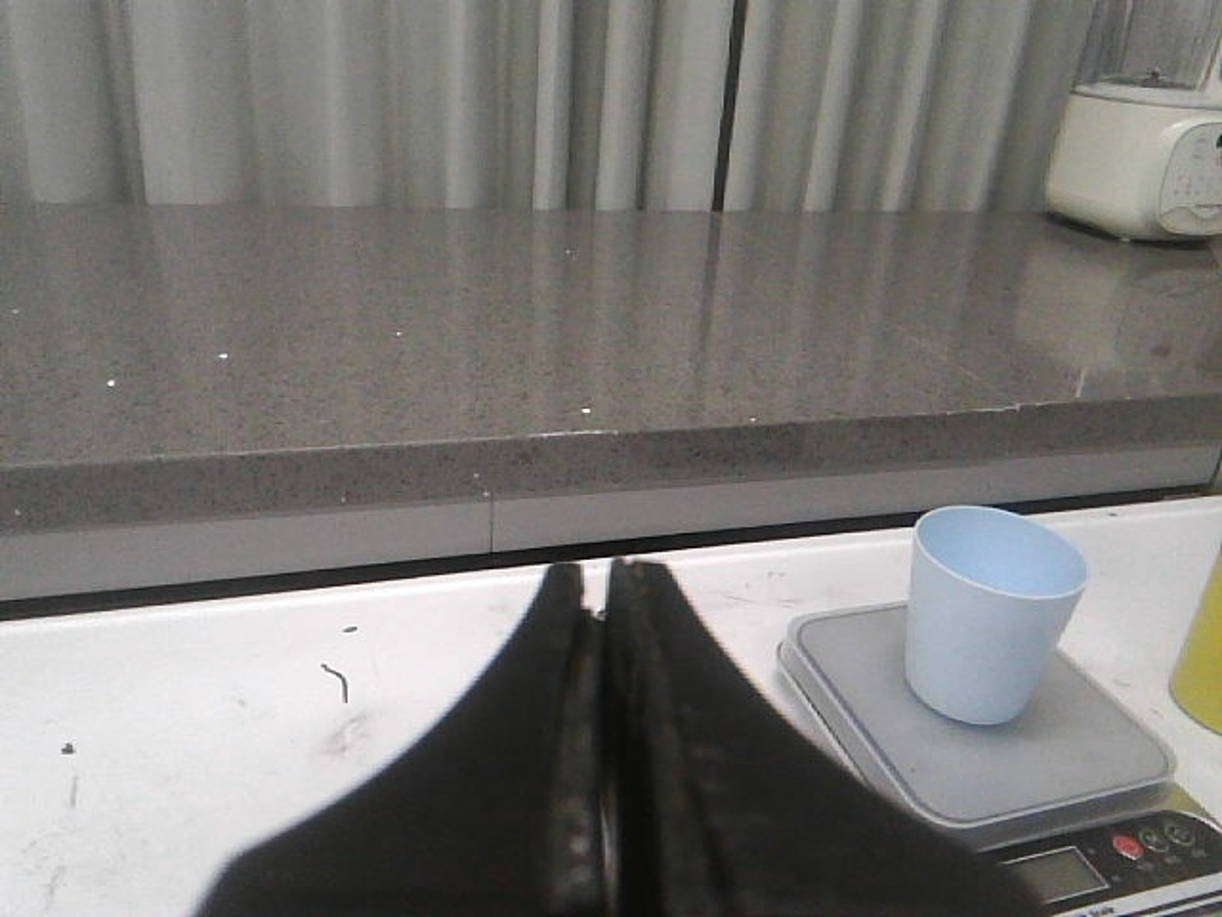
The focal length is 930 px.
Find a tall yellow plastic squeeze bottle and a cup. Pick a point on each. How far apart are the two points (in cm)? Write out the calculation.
Tall yellow plastic squeeze bottle: pixel (1186, 679), depth: about 52.3 cm
Cup: pixel (969, 640), depth: about 42.2 cm
Difference across the image: about 16.4 cm
Depth difference = 52.3 - 42.2 = 10.1 cm
Straight-line distance = sqrt(difference across the image^2 + depth difference^2) = sqrt(16.4^2 + 10.1^2) = 19.3 cm
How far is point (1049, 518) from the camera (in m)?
0.714
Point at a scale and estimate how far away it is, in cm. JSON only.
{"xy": [1062, 791], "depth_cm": 41.5}
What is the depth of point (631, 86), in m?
1.144
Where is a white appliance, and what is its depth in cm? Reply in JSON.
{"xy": [1135, 170], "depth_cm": 112.5}
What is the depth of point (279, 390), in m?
0.613
